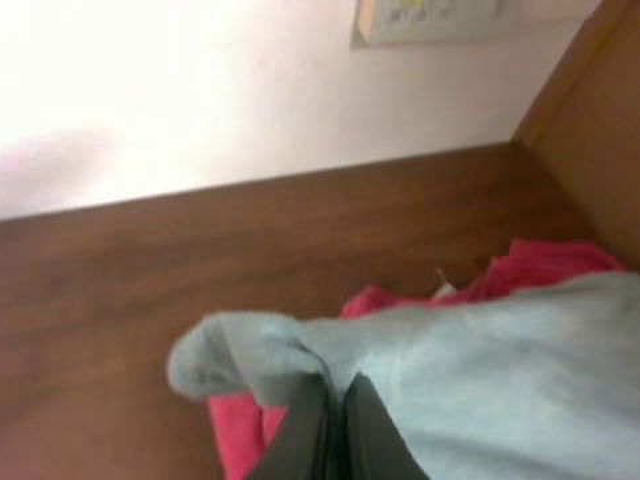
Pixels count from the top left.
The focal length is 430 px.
**Question:** Distance to the red-orange T-shirt seen at (539,260) exceeds distance to the pale grey-blue T-shirt seen at (514,374) by how much in centimetres? Number only.
**Answer:** 12.5

**Question:** what is distance of the point at (552,324) to the camera
Use centimetres. Number only.
**Answer:** 26.1

**Question:** Find the distance between the white wall seen at (112,80) and the camera. Use centimetres. Number only.
**Answer:** 28.9

**Question:** The point at (142,212) is it farther from camera than the point at (44,55)?
**Answer:** yes

